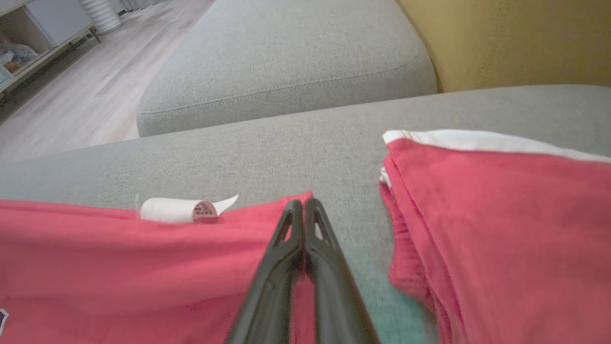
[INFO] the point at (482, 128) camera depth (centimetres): 23.1
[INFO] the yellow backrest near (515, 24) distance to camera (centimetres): 30.7
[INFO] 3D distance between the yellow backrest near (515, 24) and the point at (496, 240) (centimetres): 32.7
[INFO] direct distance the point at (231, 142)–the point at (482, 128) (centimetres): 24.0
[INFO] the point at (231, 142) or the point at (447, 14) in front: point at (231, 142)
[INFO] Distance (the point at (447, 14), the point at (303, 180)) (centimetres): 37.2
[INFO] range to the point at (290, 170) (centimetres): 22.2
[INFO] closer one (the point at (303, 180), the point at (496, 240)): point at (496, 240)
